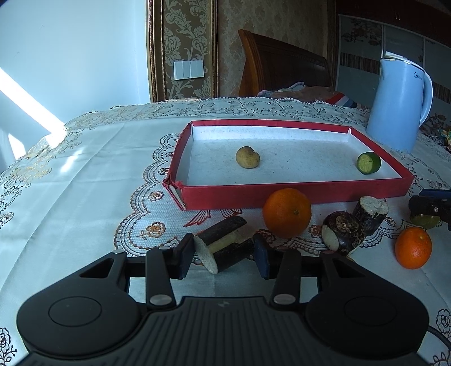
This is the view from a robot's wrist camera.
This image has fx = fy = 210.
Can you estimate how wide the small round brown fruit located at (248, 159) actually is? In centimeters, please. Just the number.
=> 3.1
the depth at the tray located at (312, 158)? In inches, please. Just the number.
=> 11.7
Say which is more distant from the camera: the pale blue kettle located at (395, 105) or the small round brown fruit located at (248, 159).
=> pale blue kettle
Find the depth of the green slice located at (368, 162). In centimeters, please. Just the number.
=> 25.1
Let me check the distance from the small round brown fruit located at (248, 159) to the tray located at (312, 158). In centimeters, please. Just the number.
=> 11.3
